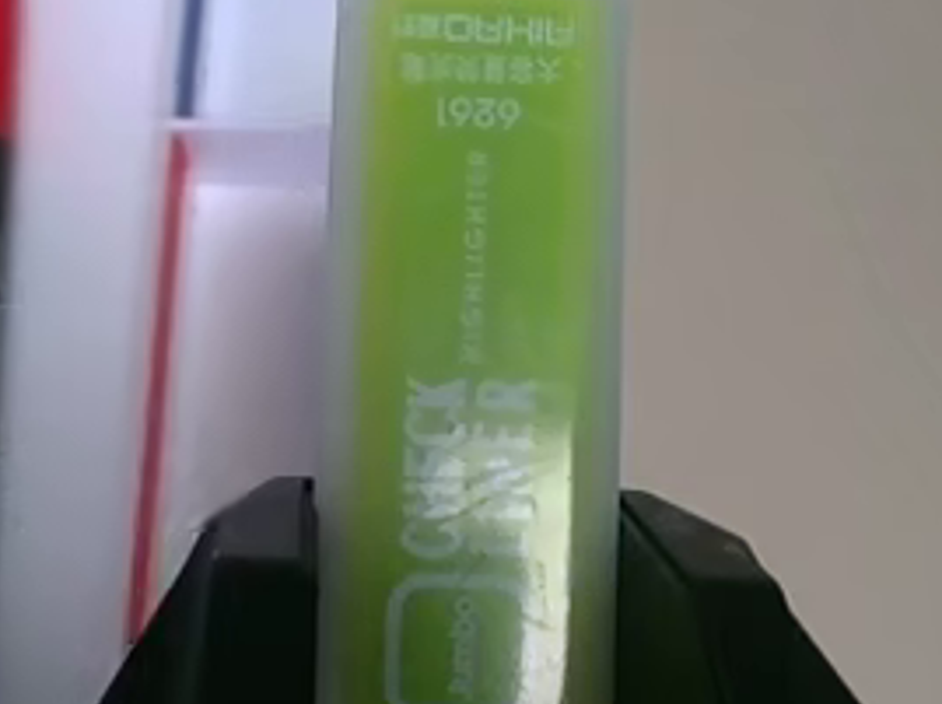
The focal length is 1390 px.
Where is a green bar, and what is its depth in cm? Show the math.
Position in the image: (474, 387)
Opposite edges: (319, 498), (613, 499)
Size in pixels = √((613 − 319)² + (499 − 498)²) = 294 px
Real size ≈ 2.3 cm
Depth = focal length × real size ÷ size in pixels = 1390 × 2.3 ÷ 294 = 10.9 cm
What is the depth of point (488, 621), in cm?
10.6
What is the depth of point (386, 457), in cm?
10.8
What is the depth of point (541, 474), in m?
0.11
